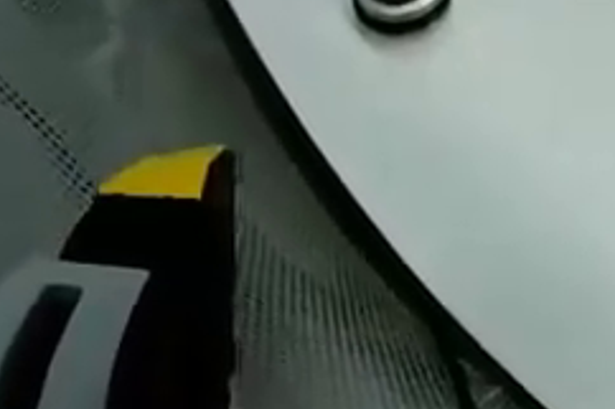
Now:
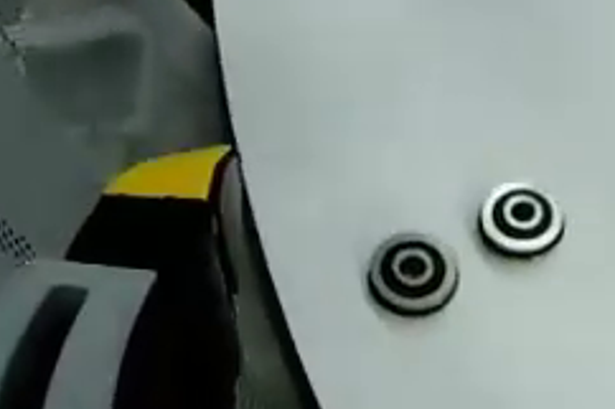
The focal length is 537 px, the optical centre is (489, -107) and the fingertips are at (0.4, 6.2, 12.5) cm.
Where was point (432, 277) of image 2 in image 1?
out of view
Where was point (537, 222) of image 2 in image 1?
out of view
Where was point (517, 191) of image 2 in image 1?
out of view
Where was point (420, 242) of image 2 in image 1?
out of view
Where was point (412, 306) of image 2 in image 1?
[403, 16]
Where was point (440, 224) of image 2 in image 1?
out of view
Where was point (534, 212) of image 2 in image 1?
out of view
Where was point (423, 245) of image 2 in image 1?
out of view
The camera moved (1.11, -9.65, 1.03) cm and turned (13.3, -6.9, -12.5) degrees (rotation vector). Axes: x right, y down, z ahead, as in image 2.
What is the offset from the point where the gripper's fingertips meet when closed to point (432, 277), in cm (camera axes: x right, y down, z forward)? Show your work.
Match in image 1: out of view, so can't triangulate
Depth ≈ 20.4 cm
Right of the camera ≈ -2.7 cm
Down from the camera ≈ 18.0 cm
Offset = (right, down, depth) - fingertips = (-2.7, 18.0, 20.4) - (0.4, 6.2, 12.5) = (-3.1, 11.8, 7.9) cm
Between the fingers? no
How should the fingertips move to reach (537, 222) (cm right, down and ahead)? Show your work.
Match in image 1: out of view, so can't triangulate
Depth ≈ 23.1 cm
Right of the camera ≈ 2.4 cm
Down from the camera ≈ 16.4 cm
Offset = (right, down, depth) - fingertips = (2.4, 16.4, 23.1) - (0.4, 6.2, 12.5) = (2.0, 10.2, 10.6) cm
Between the fingers? no
